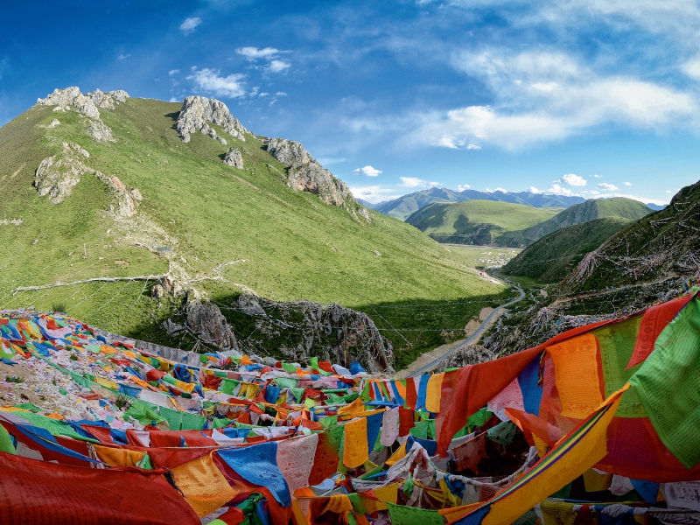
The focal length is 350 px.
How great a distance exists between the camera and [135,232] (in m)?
40.5

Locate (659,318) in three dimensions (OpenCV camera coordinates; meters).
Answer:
(3.37, 0.61, 3.80)

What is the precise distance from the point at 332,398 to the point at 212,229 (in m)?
50.7

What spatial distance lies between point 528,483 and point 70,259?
1756 inches

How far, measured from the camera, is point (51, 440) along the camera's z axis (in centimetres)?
399

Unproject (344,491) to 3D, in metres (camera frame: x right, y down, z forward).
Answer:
(-0.07, 3.00, 4.57)

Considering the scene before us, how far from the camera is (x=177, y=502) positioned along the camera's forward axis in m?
3.08

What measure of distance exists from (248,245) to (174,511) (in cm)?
5787

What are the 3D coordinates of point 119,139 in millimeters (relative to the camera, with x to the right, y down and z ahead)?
(-49901, -26608, 75438)

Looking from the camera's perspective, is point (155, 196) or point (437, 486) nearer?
point (437, 486)

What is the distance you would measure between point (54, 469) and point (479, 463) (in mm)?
4882

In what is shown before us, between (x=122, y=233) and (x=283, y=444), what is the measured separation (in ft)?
140

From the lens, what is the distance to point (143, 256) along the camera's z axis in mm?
33844

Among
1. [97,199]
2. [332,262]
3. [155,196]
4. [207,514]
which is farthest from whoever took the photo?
[332,262]

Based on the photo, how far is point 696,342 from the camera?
10.6 ft

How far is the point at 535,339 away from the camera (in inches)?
737

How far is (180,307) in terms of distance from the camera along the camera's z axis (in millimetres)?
27062

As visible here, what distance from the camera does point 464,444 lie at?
5.01 meters

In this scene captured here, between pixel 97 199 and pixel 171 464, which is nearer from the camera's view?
pixel 171 464

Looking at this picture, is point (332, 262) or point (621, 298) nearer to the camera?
point (621, 298)

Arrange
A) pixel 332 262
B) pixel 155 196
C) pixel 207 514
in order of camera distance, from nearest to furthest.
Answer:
pixel 207 514
pixel 155 196
pixel 332 262

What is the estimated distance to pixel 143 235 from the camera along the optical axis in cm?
3975

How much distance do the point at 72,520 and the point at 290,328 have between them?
2775 centimetres
